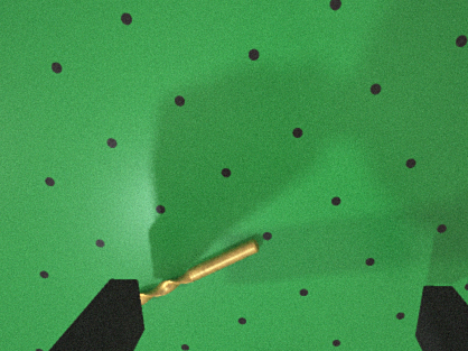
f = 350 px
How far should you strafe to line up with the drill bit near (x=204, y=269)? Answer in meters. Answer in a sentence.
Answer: The off-center distance of the drill bit near (x=204, y=269) from the gripper centerline is 0.028 m left.
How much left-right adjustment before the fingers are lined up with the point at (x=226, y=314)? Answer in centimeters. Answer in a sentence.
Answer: In the left-right direction, the point at (x=226, y=314) is displaced from the claw by 2.2 cm left.
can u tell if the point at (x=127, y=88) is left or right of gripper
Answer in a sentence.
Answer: With the gripper as reference, the point at (x=127, y=88) sits to the left.
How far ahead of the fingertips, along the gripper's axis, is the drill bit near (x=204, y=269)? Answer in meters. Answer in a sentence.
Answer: Counting only the direction the gripper points, the drill bit near (x=204, y=269) is ahead of the jaw tips by 0.015 m.
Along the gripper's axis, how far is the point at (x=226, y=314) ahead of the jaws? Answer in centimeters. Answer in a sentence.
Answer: Depth-wise, along the approach, the point at (x=226, y=314) lies in front of the fingers by 2.0 cm.
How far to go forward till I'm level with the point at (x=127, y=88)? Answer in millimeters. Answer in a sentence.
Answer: Depth-wise, along the approach, the point at (x=127, y=88) lies in front of the fingers by 20 mm.
